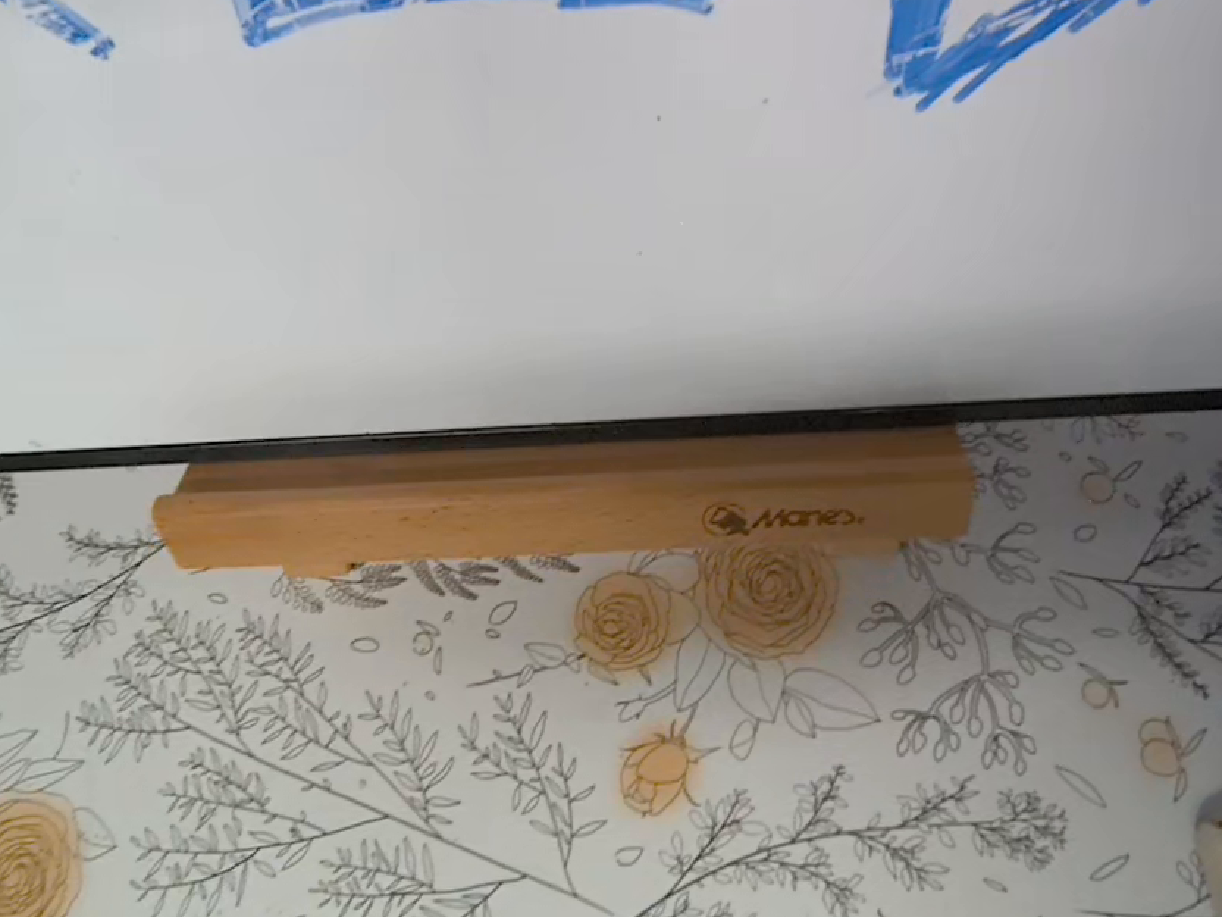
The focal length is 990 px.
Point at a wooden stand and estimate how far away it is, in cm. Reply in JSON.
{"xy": [821, 490], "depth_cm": 22.4}
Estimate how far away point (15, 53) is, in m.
0.184
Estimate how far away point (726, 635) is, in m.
0.272
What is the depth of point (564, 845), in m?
0.256
